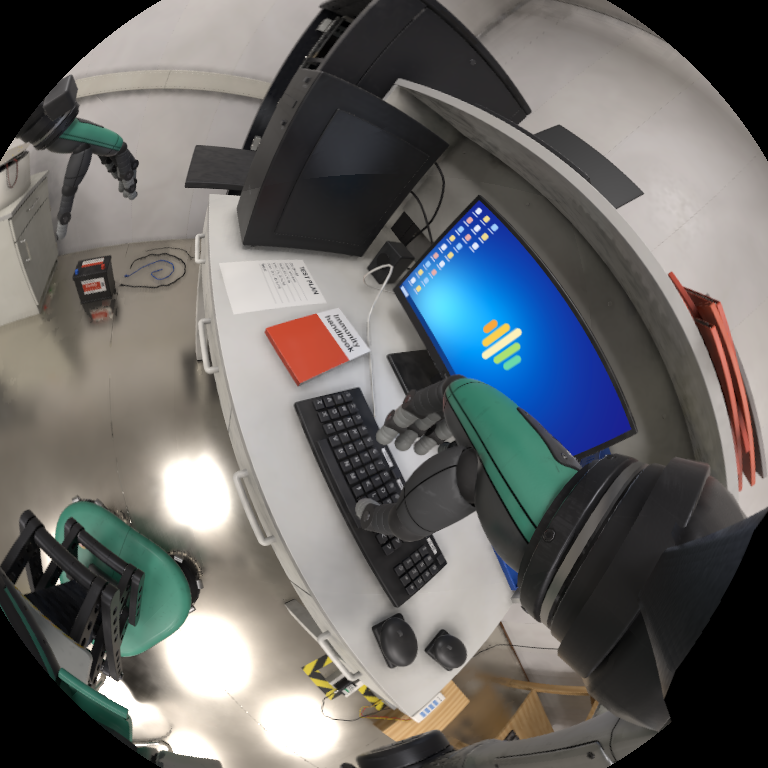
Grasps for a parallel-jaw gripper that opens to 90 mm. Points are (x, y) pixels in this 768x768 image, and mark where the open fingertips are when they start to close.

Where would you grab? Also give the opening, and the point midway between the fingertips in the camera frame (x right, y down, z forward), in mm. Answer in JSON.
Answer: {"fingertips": [[371, 652], [412, 625]], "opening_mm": 83, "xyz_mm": [14, 396, 282]}

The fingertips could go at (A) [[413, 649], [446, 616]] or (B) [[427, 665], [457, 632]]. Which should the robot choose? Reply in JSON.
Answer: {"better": "B", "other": "misses"}

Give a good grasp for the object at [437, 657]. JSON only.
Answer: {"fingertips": [[430, 667], [455, 631]]}

